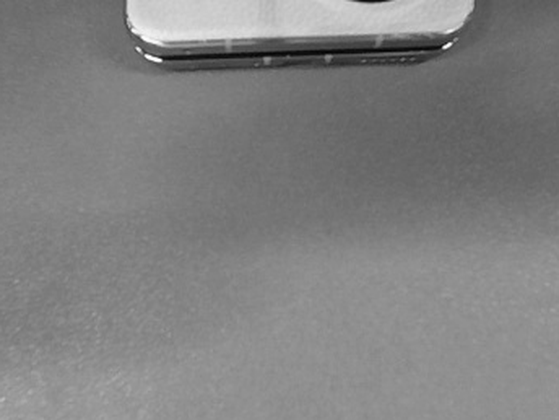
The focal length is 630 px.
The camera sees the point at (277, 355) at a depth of 13.3cm.
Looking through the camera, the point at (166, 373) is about 13.1cm away.
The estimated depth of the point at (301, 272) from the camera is 13.5cm.
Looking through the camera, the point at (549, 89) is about 14.2cm away.
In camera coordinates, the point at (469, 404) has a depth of 13.4cm.
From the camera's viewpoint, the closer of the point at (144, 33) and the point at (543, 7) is the point at (144, 33).
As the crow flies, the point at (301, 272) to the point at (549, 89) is 6.9cm.
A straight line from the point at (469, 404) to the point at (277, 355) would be 4.1cm long.
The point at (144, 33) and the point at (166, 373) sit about 6.9cm from each other.
